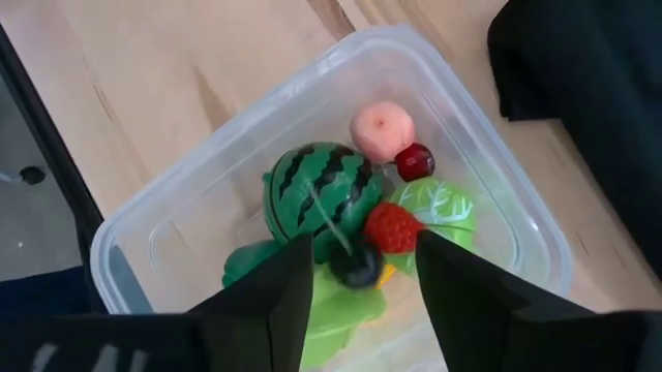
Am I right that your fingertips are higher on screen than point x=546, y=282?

Yes

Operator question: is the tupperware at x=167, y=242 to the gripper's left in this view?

Yes

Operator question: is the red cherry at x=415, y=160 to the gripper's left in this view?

No

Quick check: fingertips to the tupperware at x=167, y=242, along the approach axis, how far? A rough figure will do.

10 centimeters

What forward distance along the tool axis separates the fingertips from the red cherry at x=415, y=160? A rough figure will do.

8 centimeters

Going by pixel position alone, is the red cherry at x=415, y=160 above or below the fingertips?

Above

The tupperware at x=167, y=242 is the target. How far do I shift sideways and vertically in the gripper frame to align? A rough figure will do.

13 centimeters left, then 6 centimeters down

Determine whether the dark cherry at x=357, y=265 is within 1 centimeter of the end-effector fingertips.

No

